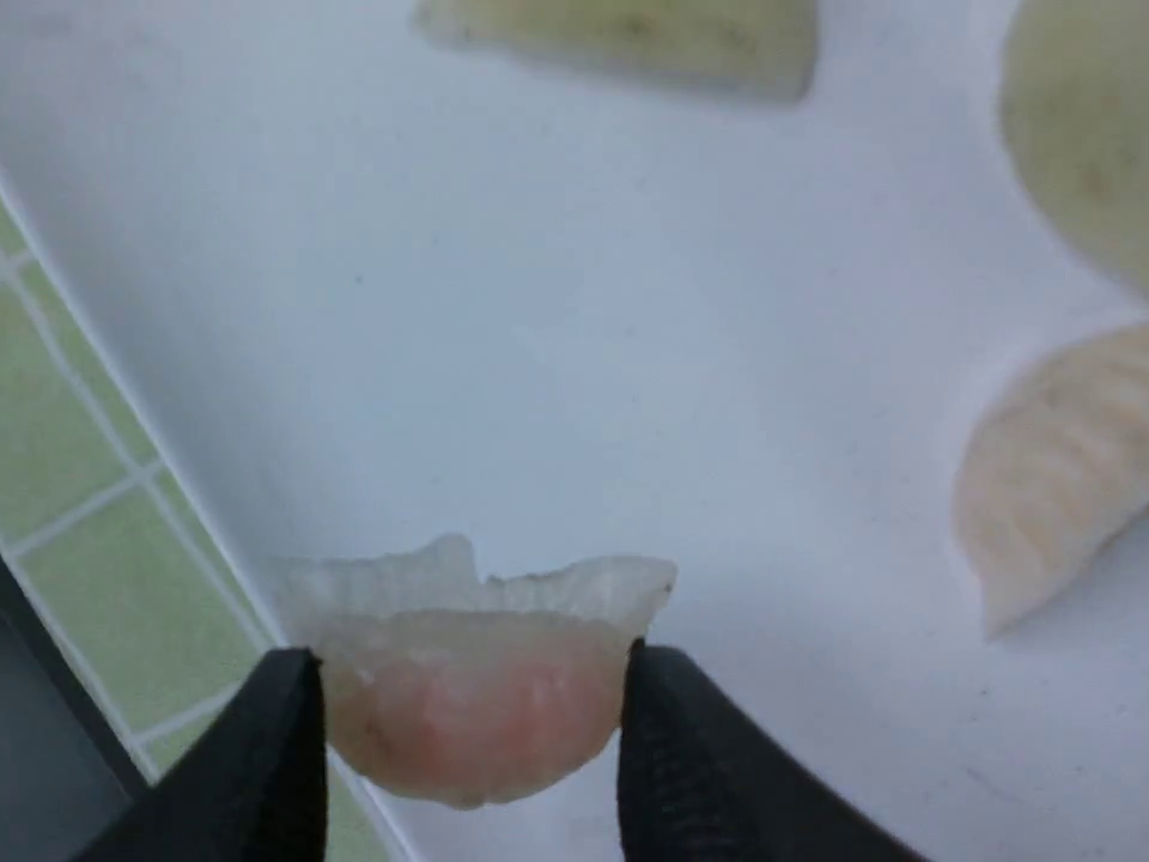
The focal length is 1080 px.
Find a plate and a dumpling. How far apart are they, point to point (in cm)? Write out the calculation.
Plate: pixel (558, 313), depth ≈ 18.0 cm
Dumpling: pixel (1068, 468), depth ≈ 15.6 cm
Difference in the image plane ≈ 7.5 cm
Depth difference = 18.0 - 15.6 = 2.4 cm
Total distance = √(difference in the image plane² + depth difference²) = √(7.5² + 2.4²) = 7.9 cm
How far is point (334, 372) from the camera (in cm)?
19.3
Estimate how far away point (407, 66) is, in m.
0.179
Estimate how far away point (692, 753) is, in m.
0.091
